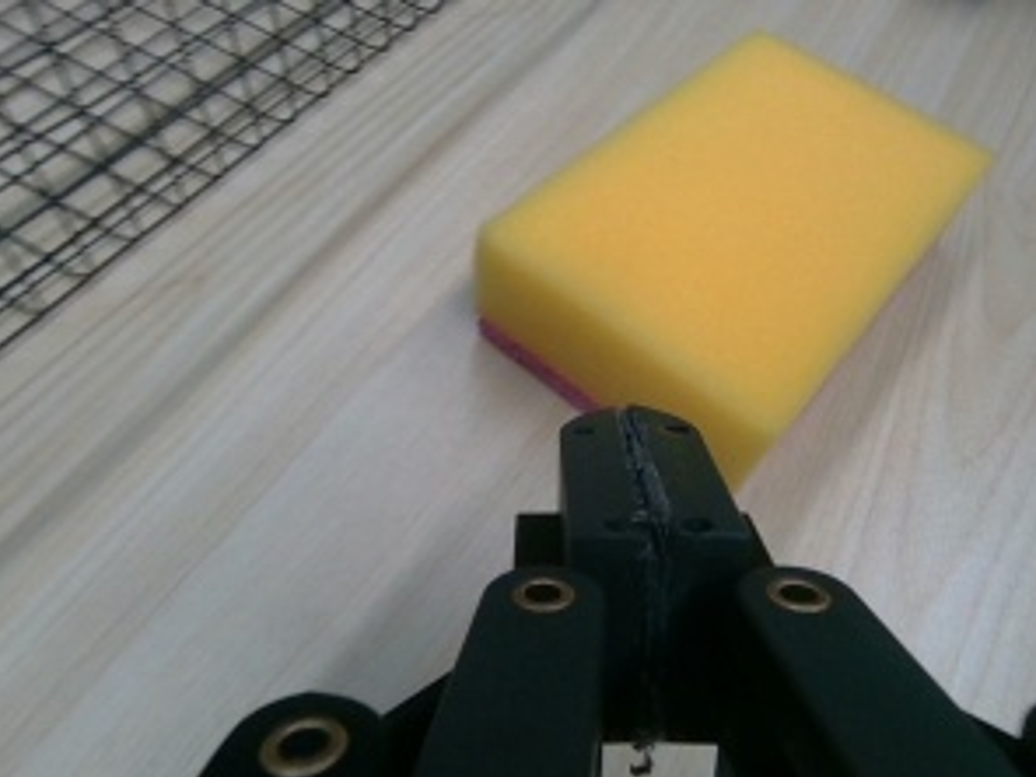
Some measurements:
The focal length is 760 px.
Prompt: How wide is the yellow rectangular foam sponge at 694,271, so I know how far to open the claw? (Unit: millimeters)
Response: In reality, the yellow rectangular foam sponge at 694,271 is 68 mm wide.

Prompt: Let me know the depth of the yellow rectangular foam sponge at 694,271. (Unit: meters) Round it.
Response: The yellow rectangular foam sponge at 694,271 is at a depth of 0.15 m.

